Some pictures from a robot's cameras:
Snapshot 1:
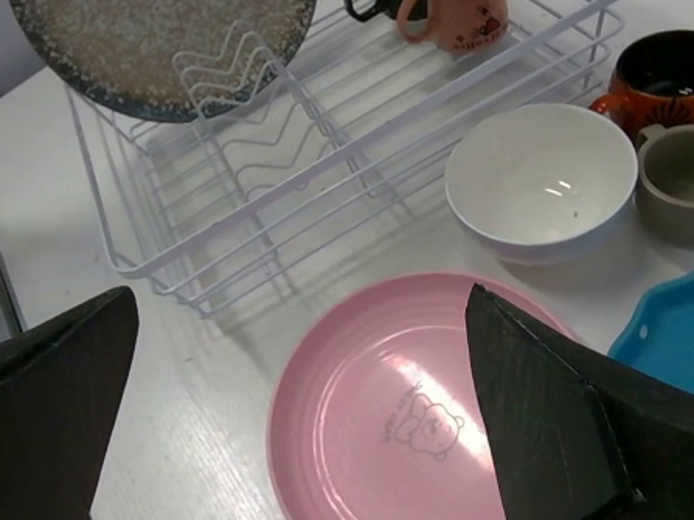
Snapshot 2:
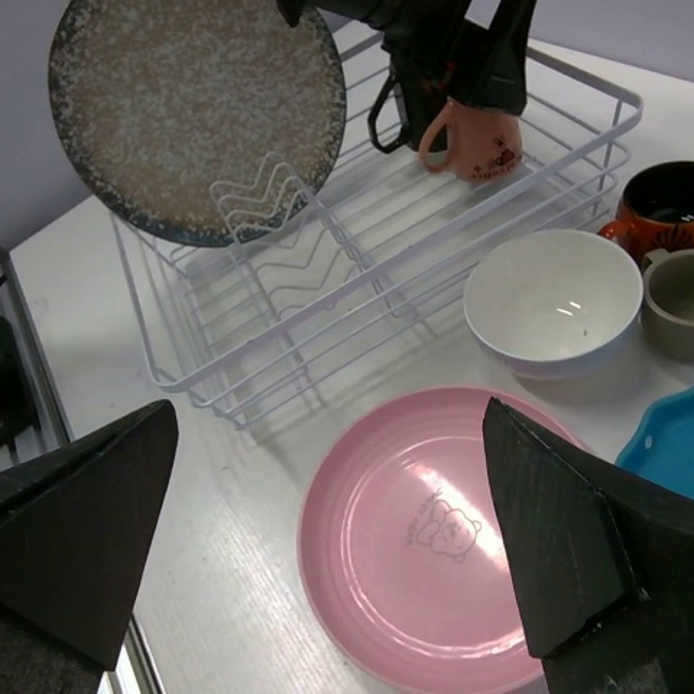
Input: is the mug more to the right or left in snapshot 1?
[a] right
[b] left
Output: [a]
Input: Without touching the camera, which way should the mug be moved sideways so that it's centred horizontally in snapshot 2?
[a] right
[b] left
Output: [b]
